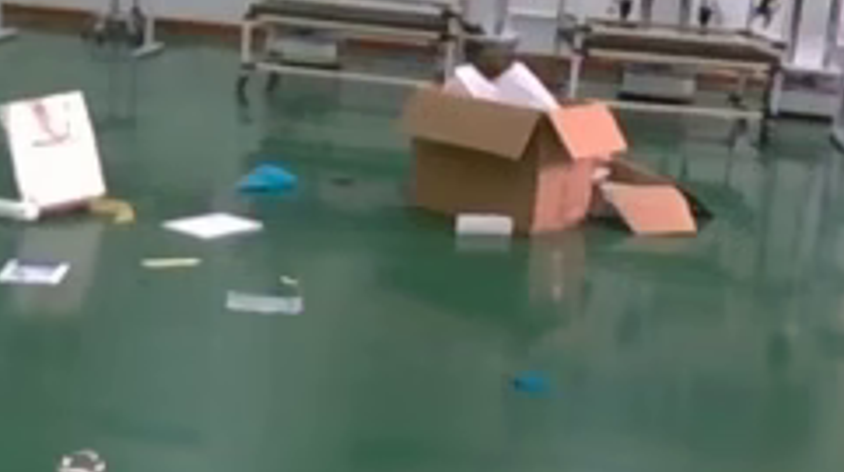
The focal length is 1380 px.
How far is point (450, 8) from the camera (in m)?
5.877
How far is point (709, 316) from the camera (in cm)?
378.3
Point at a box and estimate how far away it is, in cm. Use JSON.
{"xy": [485, 159], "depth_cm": 424.3}
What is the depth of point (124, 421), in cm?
278.6
